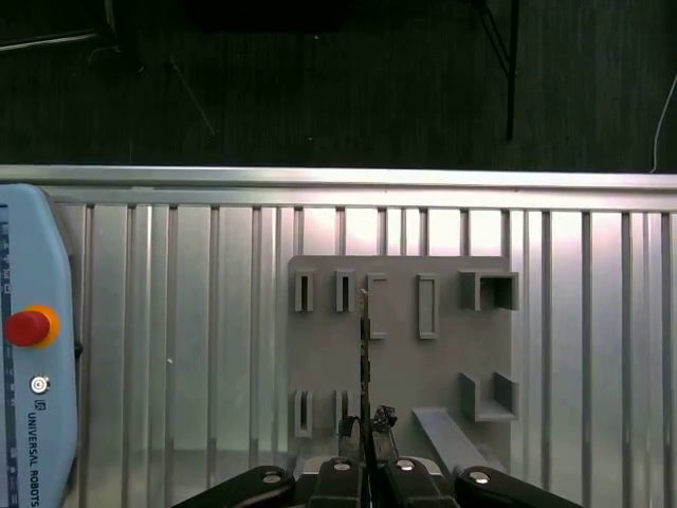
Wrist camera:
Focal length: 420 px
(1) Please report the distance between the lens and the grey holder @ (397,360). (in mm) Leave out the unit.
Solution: 388
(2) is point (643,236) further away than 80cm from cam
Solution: no
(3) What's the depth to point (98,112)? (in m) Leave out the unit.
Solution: 1.195
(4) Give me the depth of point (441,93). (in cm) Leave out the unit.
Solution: 121.5
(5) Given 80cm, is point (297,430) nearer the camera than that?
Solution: yes
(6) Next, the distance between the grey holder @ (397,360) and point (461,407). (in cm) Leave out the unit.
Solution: 7.4
